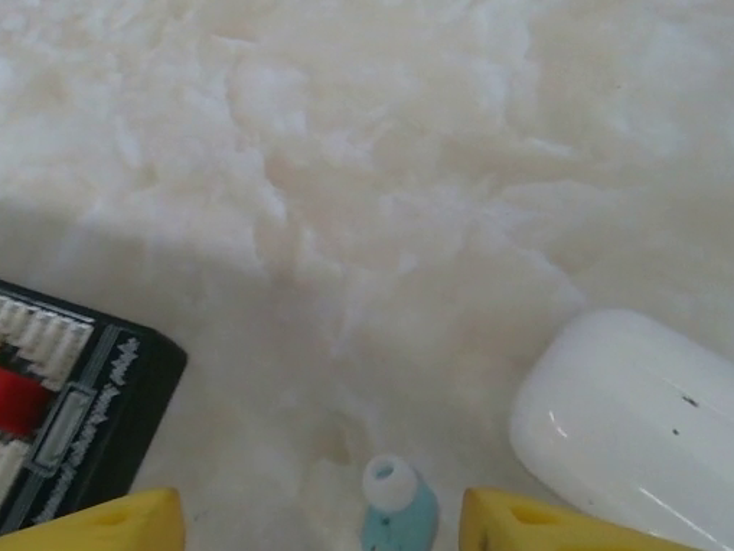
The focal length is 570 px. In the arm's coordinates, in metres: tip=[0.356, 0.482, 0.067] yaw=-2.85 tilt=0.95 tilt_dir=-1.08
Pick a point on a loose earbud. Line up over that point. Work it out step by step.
Loose earbud: at (400, 517)
Where the gripper would land: (368, 536)
Offset right in the picture ≈ 0.007 m
Offset up in the picture ≈ 0.004 m
Picture right, in the arm's axes = (cos(yaw), sin(yaw)) = (cos(-2.85), sin(-2.85)) = (-0.958, -0.287)
Picture up, in the arm's axes = (-sin(yaw), cos(yaw)) = (0.287, -0.958)
Move = offset right × picture right + offset up × picture up = 0.007 × (-0.958, -0.287) + 0.004 × (0.287, -0.958) = (-0.006, -0.006) m
Target = tip + move = (0.356, 0.482) + (-0.006, -0.006) = (0.350, 0.476) m
Distance to move = √((-0.006)² + (-0.006)²) = 0.008 m
Lined up already (within 0.02 m)? 0.008 < 0.02, so yes
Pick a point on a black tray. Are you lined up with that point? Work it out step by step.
Black tray: at (131, 410)
Where the gripper would land: (368, 536)
Offset right in the picture ≈ -0.063 m
Offset up in the picture ≈ 0.033 m
Picture right, in the arm's axes = (cos(yaw), sin(yaw)) = (cos(-2.85), sin(-2.85)) = (-0.958, -0.287)
Picture up, in the arm's axes = (-sin(yaw), cos(yaw)) = (0.287, -0.958)
Move = offset right × picture right + offset up × picture up = -0.063 × (-0.958, -0.287) + 0.033 × (0.287, -0.958) = (0.070, -0.014) m
Target = tip + move = (0.356, 0.482) + (0.070, -0.014) = (0.426, 0.468) m
Distance to move = √(0.070² + (-0.014)²) = 0.071 m
Lined up (within 0.02 m)? 0.071 ≥ 0.02, so no
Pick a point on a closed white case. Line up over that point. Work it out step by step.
Closed white case: at (665, 434)
Where the gripper would land: (368, 536)
Offset right in the picture ≈ 0.062 m
Offset up in the picture ≈ 0.017 m
Picture right, in the arm's axes = (cos(yaw), sin(yaw)) = (cos(-2.85), sin(-2.85)) = (-0.958, -0.287)
Picture up, in the arm's axes = (-sin(yaw), cos(yaw)) = (0.287, -0.958)
Move = offset right × picture right + offset up × picture up = 0.062 × (-0.958, -0.287) + 0.017 × (0.287, -0.958) = (-0.055, -0.034) m
Target = tip + move = (0.356, 0.482) + (-0.055, -0.034) = (0.301, 0.448) m
Distance to move = √((-0.055)² + (-0.034)²) = 0.065 m
Lined up already (within 0.02 m)? 0.065 ≥ 0.02, so no
